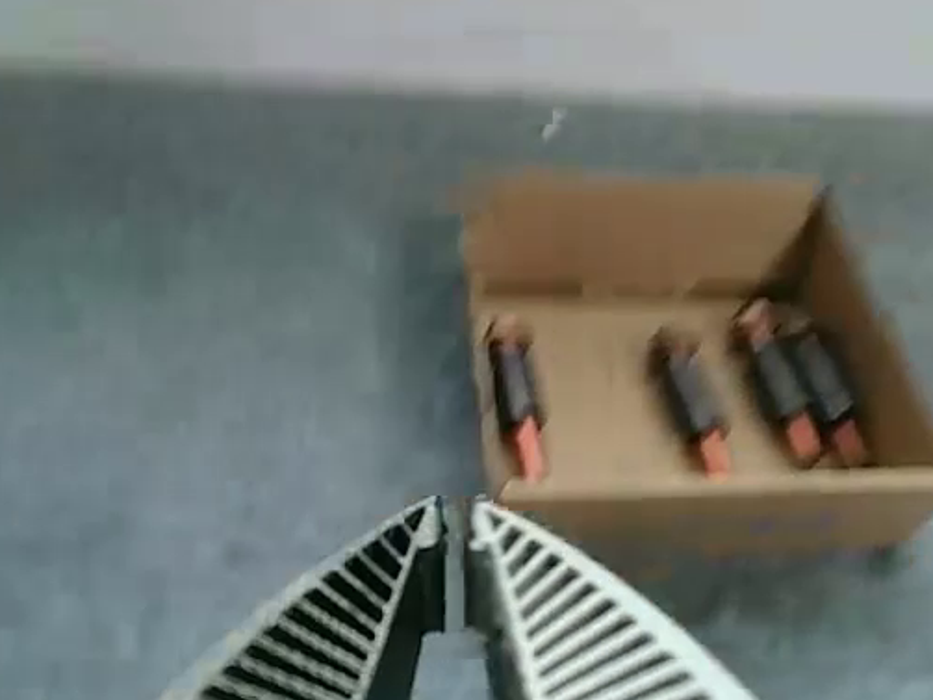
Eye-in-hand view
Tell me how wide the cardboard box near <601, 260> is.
156 millimetres
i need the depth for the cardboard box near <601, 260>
359 millimetres
